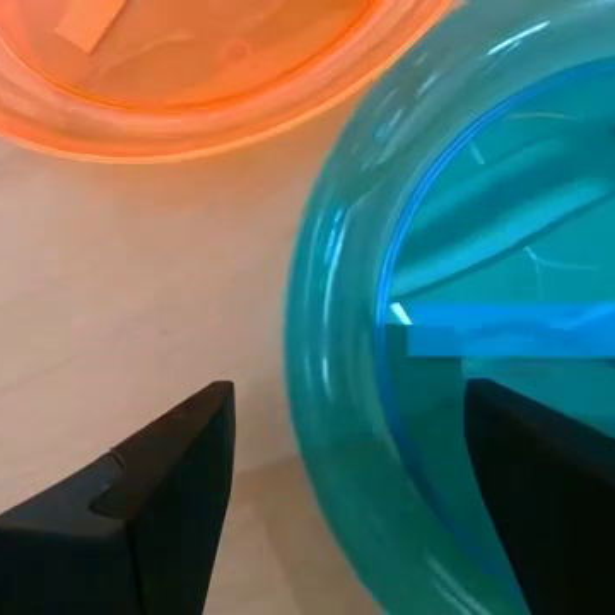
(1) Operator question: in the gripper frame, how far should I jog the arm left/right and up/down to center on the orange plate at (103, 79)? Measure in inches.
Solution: 2.2 inches left and 2.5 inches up.
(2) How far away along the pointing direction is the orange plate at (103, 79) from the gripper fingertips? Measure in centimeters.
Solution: 4.9 centimeters.
